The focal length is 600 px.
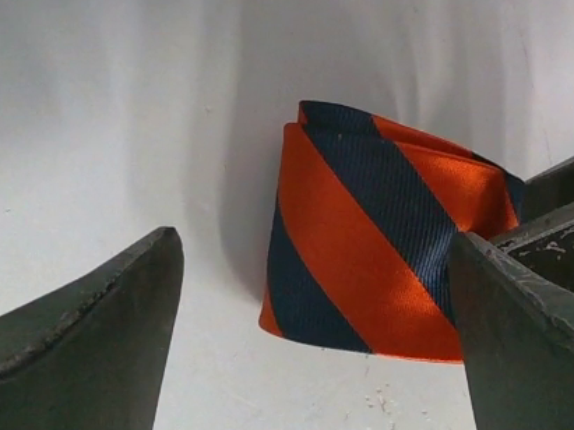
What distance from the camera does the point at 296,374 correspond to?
8.73 inches

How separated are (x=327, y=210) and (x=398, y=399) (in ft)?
0.361

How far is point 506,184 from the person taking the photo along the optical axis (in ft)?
0.595

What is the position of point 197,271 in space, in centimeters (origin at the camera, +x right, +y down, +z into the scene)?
(-2.9, 1.8, 20.0)

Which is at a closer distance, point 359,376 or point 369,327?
point 369,327

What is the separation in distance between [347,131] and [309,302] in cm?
5.1

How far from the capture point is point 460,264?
0.454ft

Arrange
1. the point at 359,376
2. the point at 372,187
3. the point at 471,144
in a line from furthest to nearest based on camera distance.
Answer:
the point at 471,144 → the point at 359,376 → the point at 372,187

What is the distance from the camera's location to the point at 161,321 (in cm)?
13.6

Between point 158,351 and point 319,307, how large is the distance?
0.186 feet

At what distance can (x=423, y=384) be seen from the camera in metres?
0.254

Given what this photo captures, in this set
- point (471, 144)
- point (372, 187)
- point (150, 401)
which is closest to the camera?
point (150, 401)

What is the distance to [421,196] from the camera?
0.562ft

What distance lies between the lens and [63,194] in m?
0.179

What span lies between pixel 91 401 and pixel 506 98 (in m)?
0.240

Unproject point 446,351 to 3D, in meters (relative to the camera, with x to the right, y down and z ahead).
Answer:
(0.047, 0.040, 0.176)

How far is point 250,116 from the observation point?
0.684 ft

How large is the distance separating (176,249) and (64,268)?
0.047 meters

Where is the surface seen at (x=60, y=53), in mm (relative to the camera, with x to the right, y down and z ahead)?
(-66, -47, 176)

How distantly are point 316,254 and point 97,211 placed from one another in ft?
0.220

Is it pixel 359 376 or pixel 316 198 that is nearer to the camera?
pixel 316 198

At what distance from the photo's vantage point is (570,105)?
30.4 cm

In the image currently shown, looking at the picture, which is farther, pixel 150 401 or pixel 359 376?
pixel 359 376
